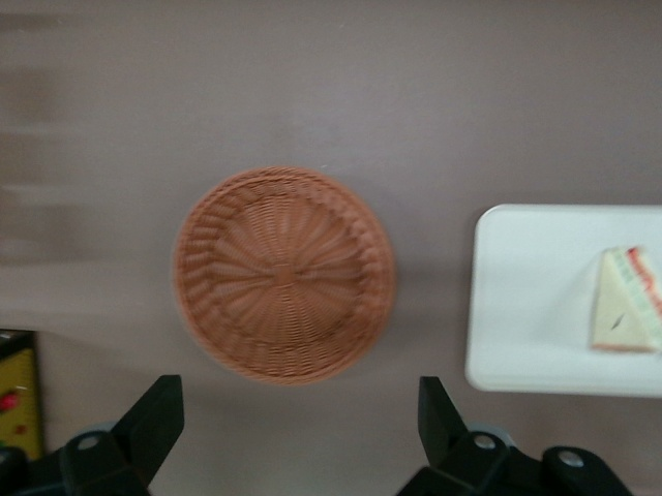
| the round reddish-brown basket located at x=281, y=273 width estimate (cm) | 29.2 |
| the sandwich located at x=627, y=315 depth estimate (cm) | 55.1 |
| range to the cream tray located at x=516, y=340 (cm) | 56.7 |
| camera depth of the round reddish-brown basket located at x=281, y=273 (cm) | 56.4 |
